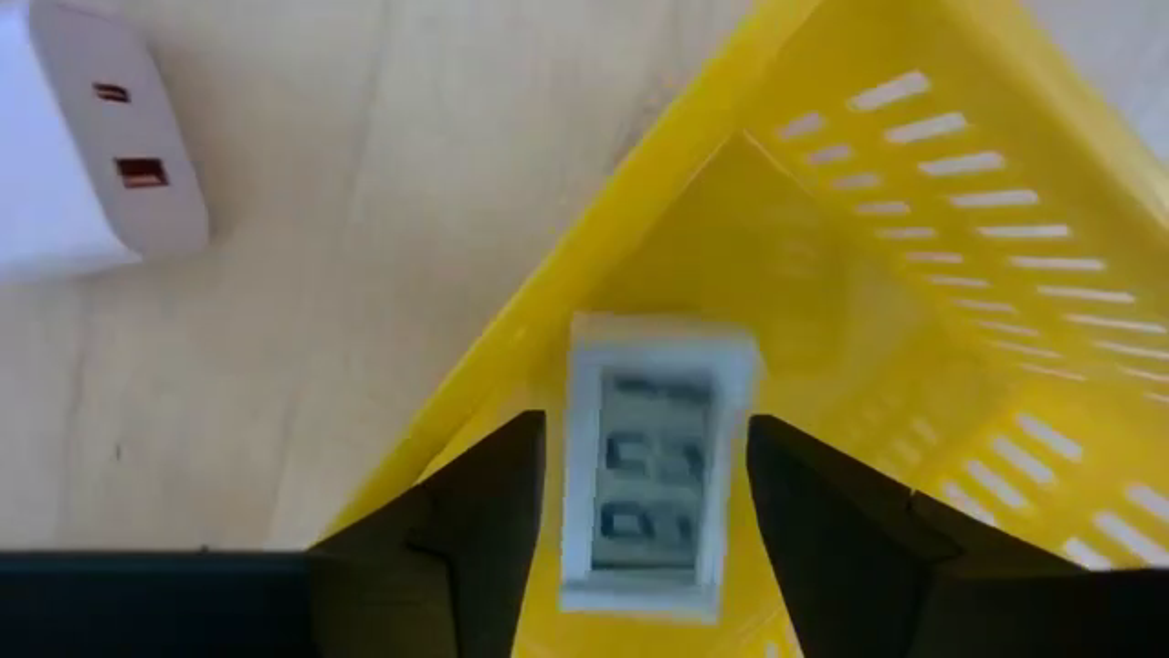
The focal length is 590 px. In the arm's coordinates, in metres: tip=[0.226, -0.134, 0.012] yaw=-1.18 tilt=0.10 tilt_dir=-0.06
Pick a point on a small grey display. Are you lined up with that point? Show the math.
Small grey display: pixel (651, 465)
Where the gripper would land: (644, 438)
Gap right in the picture ≈ 0.000 m
Gap up in the picture ≈ 0.000 m
Picture right, in the arm's axes = (cos(yaw), sin(yaw)) = (cos(-1.18), sin(-1.18)) = (0.381, -0.925)
Picture up, in the arm's axes = (-sin(yaw), cos(yaw)) = (0.925, 0.381)
Move = gap right × picture right + gap up × picture up = 0.000 × (0.381, -0.925) + 0.000 × (0.925, 0.381) = (0.000, 0.000) m
Goal = tip + move = (0.226, -0.134) + (0.000, 0.000) = (0.226, -0.134) m
Length of the move = √(0.000² + 0.000²) = 0.000 m
Lined up (within 0.02 m)? 0.000 < 0.02, so yes
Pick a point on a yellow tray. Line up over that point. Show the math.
Yellow tray: pixel (950, 275)
Where the gripper would land: (644, 438)
Gap right in the picture ≈ 0.057 m
Gap up in the picture ≈ 0.030 m
Picture right, in the arm's axes = (cos(yaw), sin(yaw)) = (cos(-1.18), sin(-1.18)) = (0.381, -0.925)
Picture up, in the arm's axes = (-sin(yaw), cos(yaw)) = (0.925, 0.381)
Move = gap right × picture right + gap up × picture up = 0.057 × (0.381, -0.925) + 0.030 × (0.925, 0.381) = (0.049, -0.041) m
Goal = tip + move = (0.226, -0.134) + (0.049, -0.041) = (0.275, -0.175) m
Length of the move = √(0.049² + (-0.041)²) = 0.064 m
Lined up before moving (within 0.02 m)? 0.064 ≥ 0.02, so no
